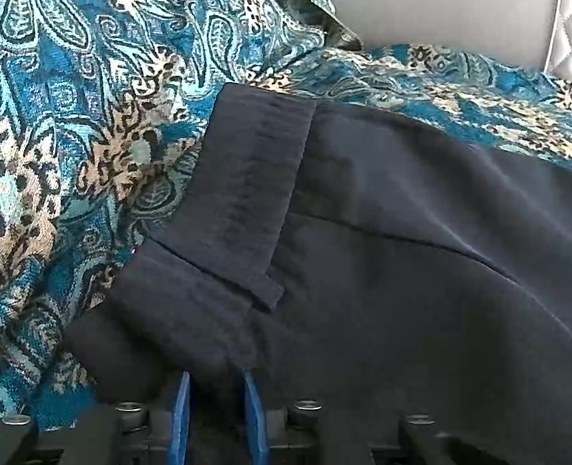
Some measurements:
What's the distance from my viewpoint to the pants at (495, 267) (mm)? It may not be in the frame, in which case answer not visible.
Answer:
Estimated at 200 millimetres.
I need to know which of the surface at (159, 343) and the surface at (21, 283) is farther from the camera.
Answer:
I'd go with the surface at (21, 283).
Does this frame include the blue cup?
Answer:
no
